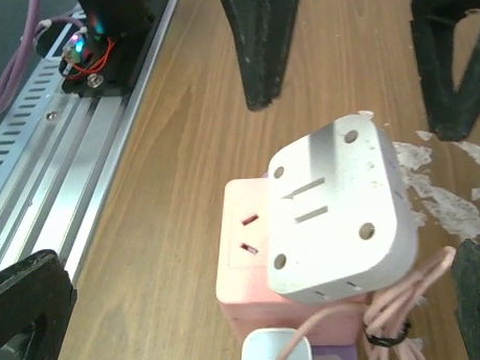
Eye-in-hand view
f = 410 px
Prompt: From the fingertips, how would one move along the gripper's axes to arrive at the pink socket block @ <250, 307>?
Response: 4 mm left, then 59 mm down, then 40 mm forward.

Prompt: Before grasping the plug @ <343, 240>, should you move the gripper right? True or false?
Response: True.

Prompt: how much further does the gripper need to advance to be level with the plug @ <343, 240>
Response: 33 mm.

